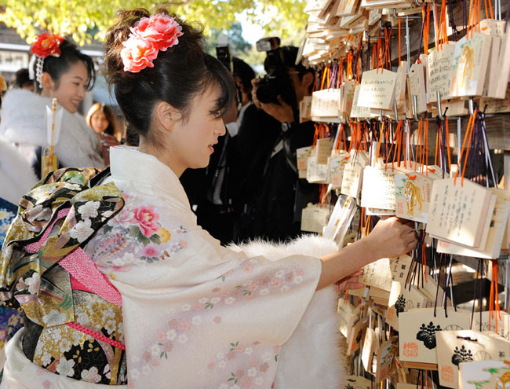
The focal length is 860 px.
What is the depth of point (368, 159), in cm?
172.7
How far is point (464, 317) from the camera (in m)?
1.369
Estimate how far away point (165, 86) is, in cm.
158.2
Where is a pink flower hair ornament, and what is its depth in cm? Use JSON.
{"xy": [149, 41], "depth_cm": 156.3}
